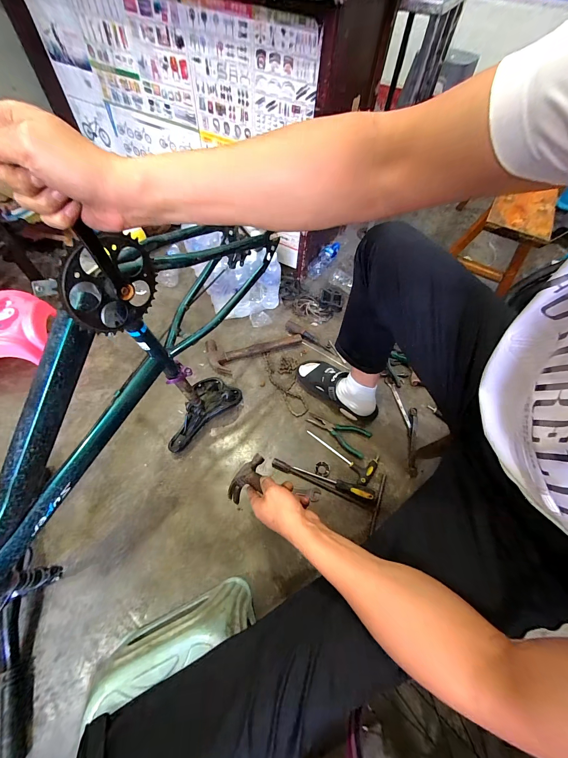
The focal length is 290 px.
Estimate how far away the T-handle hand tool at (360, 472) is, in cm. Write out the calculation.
Edge pixels: (306, 432), (378, 463)
Real span across the line of sight ≈ 21.9 cm
Span in pixels = √((378 − 306)² + (463 − 432)²) = 78 px
Distance from the camera = focal length × real span / span in pixels = 290 × 21.9 / 78 = 81.4 cm
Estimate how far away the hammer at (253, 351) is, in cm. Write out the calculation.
Edge pixels: (205, 347), (302, 341)
Real span across the line of sight ≈ 32.8 cm
Span in pixels = √((302 − 205)² + (347 − 341)²) = 97 px
Distance from the camera = focal length × real span / span in pixels = 290 × 32.8 / 97 = 98.1 cm
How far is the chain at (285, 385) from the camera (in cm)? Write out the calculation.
Edge pixels: (282, 352), (295, 417)
Real span across the line of sight ≈ 21.3 cm
Span in pixels = √((295 − 282)² + (417 − 352)²) = 66 px
Distance from the camera = focal length × real span / span in pixels = 290 × 21.3 / 66 = 93.6 cm
